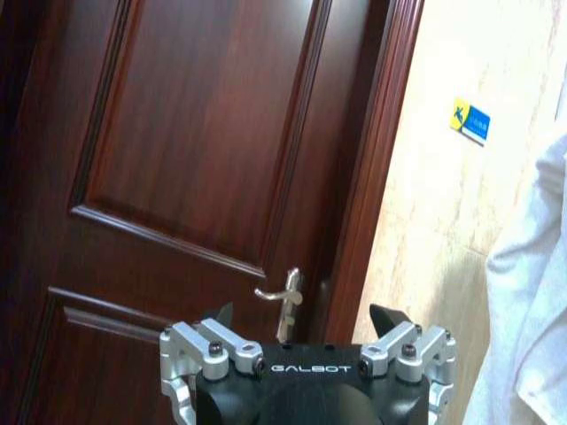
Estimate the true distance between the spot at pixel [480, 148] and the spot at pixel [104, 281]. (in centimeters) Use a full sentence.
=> The vector from the spot at pixel [480, 148] to the spot at pixel [104, 281] has a length of 92.9 cm.
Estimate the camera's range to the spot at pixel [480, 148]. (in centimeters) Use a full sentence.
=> The distance between the lens and the spot at pixel [480, 148] is 75.6 cm.
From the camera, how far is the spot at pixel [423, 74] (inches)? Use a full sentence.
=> Relative to the camera, the spot at pixel [423, 74] sits at a depth of 27.9 in.
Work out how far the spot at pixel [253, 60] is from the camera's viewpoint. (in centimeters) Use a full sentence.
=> The camera is separated from the spot at pixel [253, 60] by 68.9 cm.
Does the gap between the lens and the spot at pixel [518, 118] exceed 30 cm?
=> Yes
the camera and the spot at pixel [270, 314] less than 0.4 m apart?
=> No
